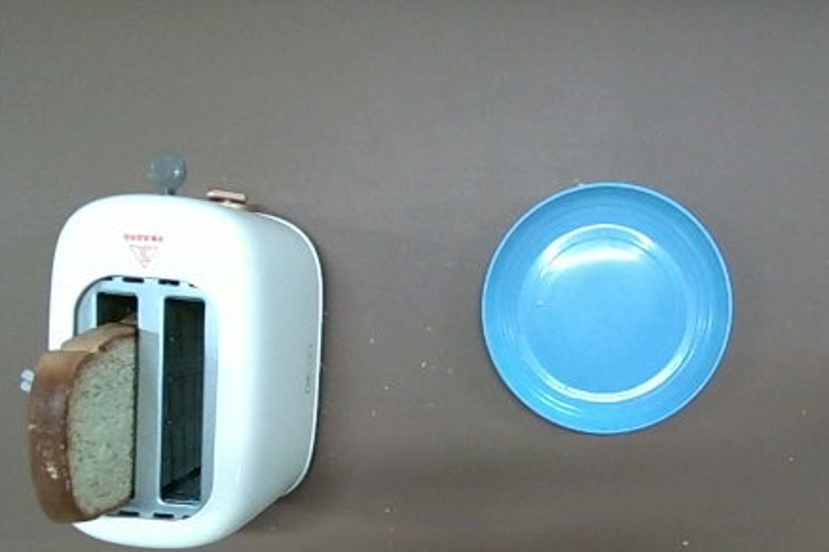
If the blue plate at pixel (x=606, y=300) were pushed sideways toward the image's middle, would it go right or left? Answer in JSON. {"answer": "left"}
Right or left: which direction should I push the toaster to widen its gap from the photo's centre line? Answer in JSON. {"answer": "left"}
